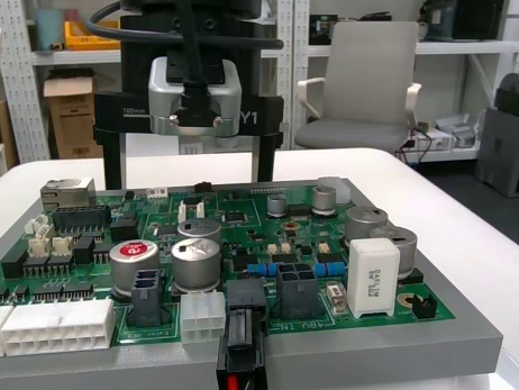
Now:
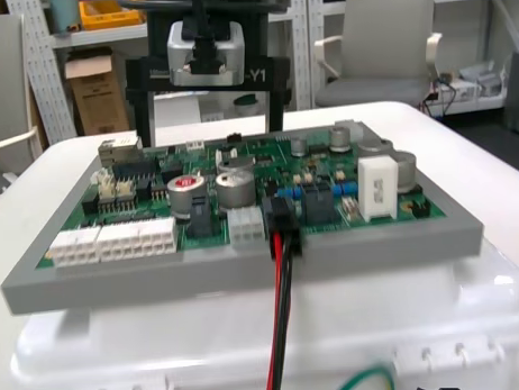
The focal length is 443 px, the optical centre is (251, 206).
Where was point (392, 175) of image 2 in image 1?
[392, 264]
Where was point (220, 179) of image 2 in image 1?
[177, 248]
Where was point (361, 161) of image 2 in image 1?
[354, 242]
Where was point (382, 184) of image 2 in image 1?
[379, 275]
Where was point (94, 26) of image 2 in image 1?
[78, 47]
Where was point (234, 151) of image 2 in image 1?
[201, 204]
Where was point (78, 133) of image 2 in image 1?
[50, 152]
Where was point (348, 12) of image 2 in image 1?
[333, 56]
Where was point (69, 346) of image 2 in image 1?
out of view
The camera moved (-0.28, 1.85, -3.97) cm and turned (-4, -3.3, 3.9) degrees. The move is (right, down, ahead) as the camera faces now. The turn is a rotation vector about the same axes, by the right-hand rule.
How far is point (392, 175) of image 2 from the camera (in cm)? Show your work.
Match in image 1: (392, 264)
Lens distortion: small
With the camera's turn undone = (392, 264) rotated by (4, 3.3, -3.9) degrees = (422, 223)
Parallax in y = 223 - 175 = 48 px
Pixels from centre = 223 - 206 = 17 px
Depth = (focal length · move down - pixels from centre · move ahead) / parallax = (443 · 1.85 - 17 · (-3.97)) / 48 = (819.55 - (-67.49)) / 48 = 887.04 / 48 = 18.5 cm
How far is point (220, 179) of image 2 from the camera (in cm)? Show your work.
Match in image 1: (177, 248)
Lens distortion: small
With the camera's turn undone = (177, 248) rotated by (4, 3.3, -3.9) degrees = (205, 221)
Parallax in y = 221 - 179 = 42 px
Pixels from centre = 221 - 206 = 15 px
Depth = (focal length · move down - pixels from centre · move ahead) / parallax = (443 · 1.85 - 15 · (-3.97)) / 42 = (819.55 - (-59.55)) / 42 = 879.1 / 42 = 20.9 cm
